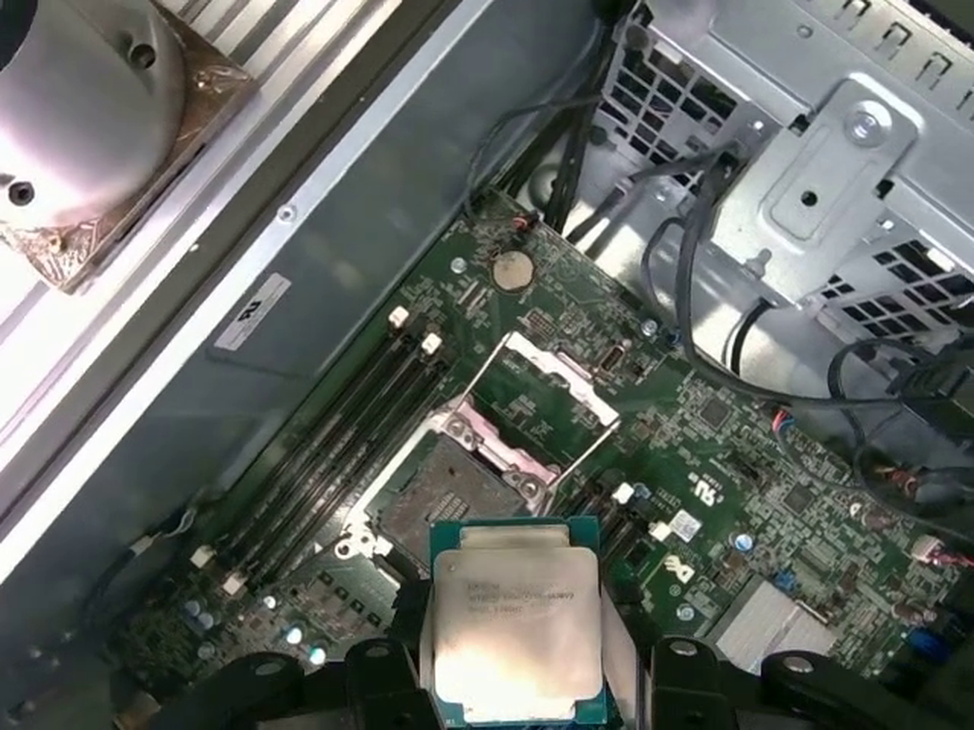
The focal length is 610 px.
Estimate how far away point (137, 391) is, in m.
0.155
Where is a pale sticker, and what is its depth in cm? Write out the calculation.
Pixel: (251, 312)
Opposite edges: (223, 349), (283, 277)
Span in the image = √((283 - 223)² + (349 - 277)²) = 94 px
Real span ≈ 3.1 cm
Depth = focal length × real span / span in the image = 610 × 3.1 / 94 = 20.1 cm
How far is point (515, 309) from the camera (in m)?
0.305
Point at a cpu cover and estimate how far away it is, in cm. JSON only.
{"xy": [556, 399], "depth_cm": 30.2}
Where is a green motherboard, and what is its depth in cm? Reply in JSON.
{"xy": [731, 458], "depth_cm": 29.8}
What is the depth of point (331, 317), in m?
0.263
